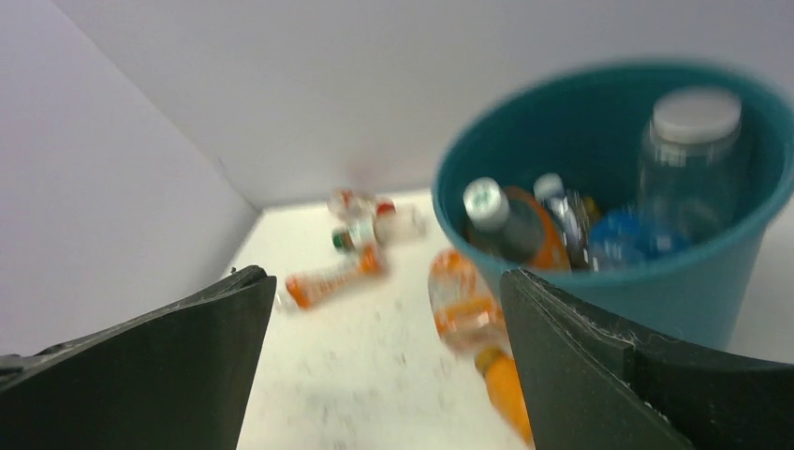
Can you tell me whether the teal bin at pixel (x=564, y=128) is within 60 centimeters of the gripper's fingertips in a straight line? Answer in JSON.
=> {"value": true}
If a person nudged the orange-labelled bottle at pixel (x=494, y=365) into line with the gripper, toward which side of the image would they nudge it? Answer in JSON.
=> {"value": "left"}
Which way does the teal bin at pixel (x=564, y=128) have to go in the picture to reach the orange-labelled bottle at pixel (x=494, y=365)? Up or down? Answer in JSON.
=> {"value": "down"}
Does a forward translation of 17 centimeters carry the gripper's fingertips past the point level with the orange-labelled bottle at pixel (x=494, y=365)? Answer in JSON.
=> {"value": true}
